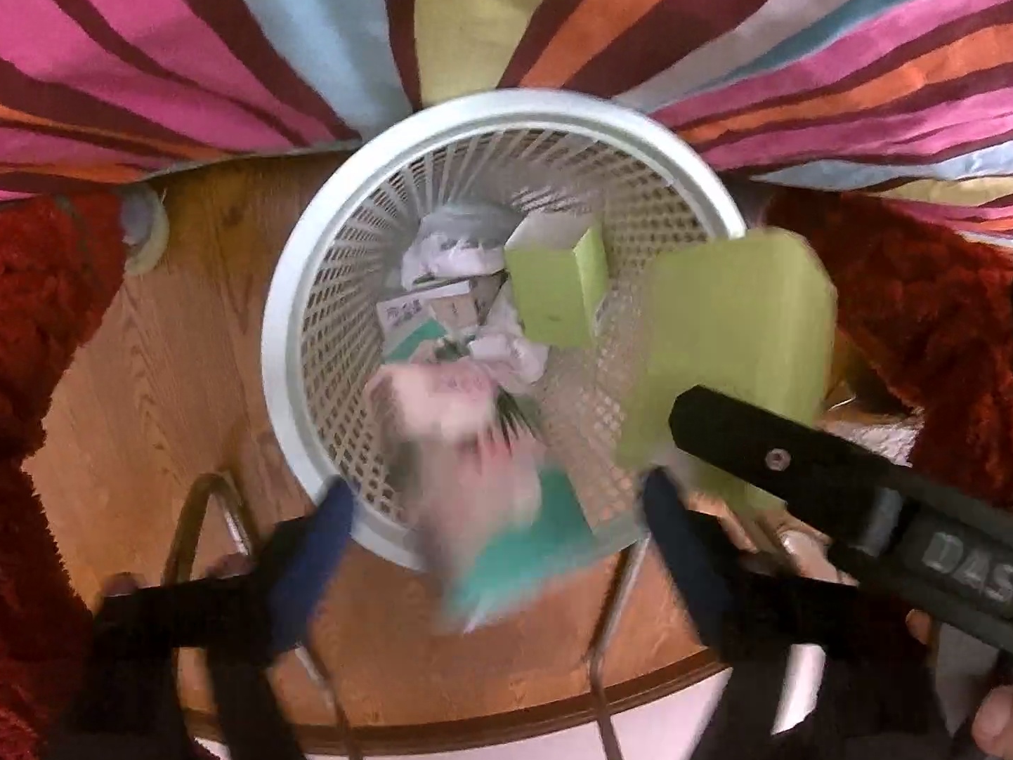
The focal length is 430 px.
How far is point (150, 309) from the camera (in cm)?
33.4
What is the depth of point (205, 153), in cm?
16.1
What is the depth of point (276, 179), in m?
0.329
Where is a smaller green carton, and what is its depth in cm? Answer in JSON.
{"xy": [553, 255], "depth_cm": 27.1}
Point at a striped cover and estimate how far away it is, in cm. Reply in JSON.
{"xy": [819, 96], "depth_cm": 9.4}
